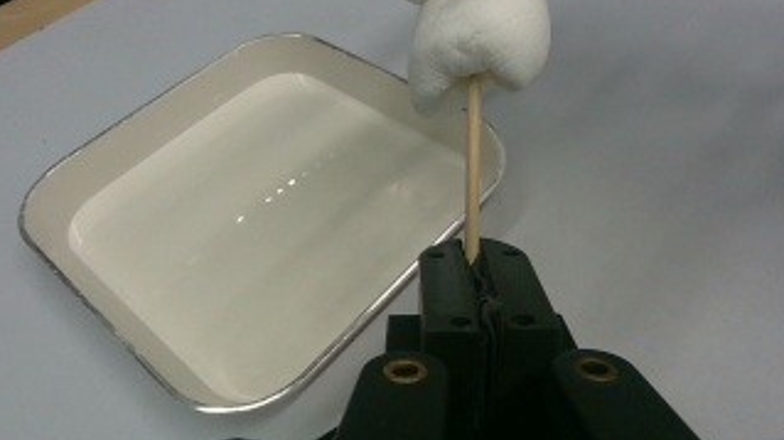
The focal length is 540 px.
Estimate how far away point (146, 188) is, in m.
0.23
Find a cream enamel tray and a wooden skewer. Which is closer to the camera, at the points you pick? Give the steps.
Cream enamel tray: pixel (234, 224), depth ≈ 21.7 cm
Wooden skewer: pixel (473, 254), depth ≈ 11.3 cm
Compare the depths: 11.3 < 21.7
Answer: wooden skewer
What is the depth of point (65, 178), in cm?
22.1
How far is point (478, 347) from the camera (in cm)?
8.0
